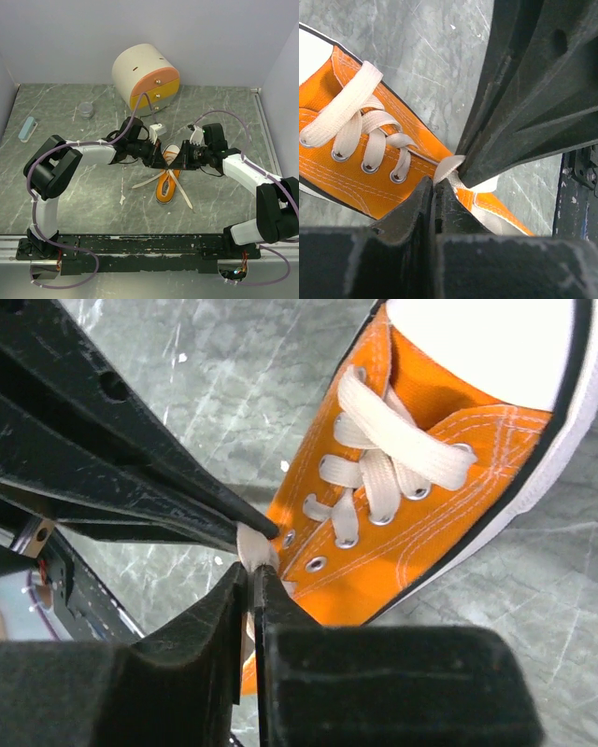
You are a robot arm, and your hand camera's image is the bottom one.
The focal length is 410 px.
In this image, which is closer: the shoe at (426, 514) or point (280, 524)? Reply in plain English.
The shoe at (426, 514) is in front.
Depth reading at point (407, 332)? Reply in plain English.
I'd say 13.3 centimetres.
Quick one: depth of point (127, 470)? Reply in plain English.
It's 12.1 centimetres away.
